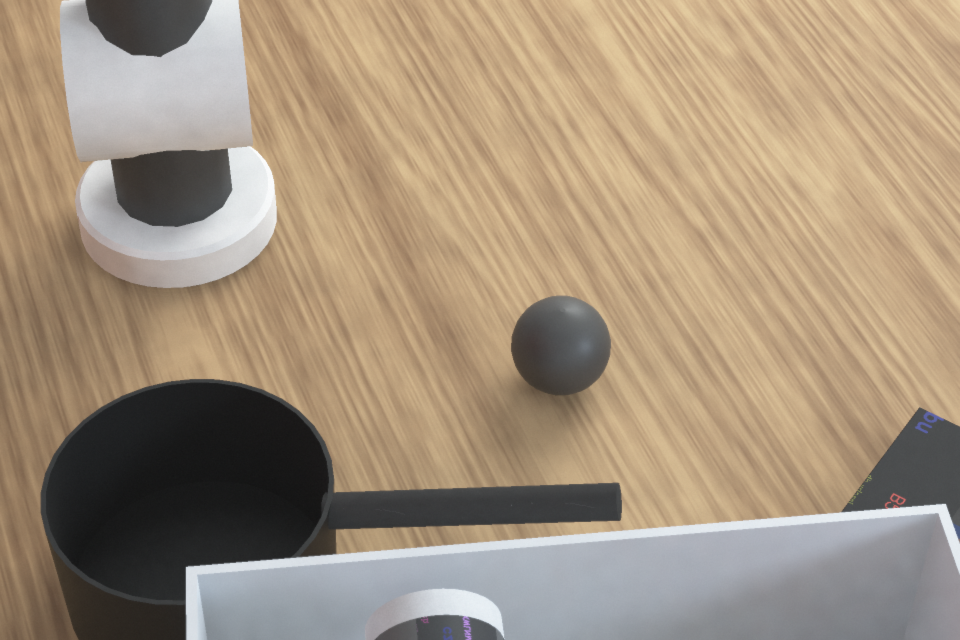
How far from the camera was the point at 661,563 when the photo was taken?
1038 millimetres

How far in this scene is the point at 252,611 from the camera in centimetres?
102.9

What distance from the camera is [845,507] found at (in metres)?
1.208

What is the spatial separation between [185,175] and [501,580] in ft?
1.485

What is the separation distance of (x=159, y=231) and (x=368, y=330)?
0.165m

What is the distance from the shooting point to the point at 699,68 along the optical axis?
61.75 inches

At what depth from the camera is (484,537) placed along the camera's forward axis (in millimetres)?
1235

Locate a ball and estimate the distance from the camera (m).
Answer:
[561,345], 1.273 m

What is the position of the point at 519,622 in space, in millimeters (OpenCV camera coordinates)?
(21, 164, 1062)

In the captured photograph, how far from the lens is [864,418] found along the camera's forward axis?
1307mm

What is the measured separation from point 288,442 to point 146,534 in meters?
0.111

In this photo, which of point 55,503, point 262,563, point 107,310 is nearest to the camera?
point 262,563

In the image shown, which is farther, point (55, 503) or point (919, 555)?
point (55, 503)

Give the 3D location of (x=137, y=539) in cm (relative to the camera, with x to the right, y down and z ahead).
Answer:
(-21.5, 13.7, 122.7)

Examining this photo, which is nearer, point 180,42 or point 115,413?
point 115,413

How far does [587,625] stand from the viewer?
107.1 cm

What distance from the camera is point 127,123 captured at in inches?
51.01

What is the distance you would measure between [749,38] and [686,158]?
16.2 centimetres
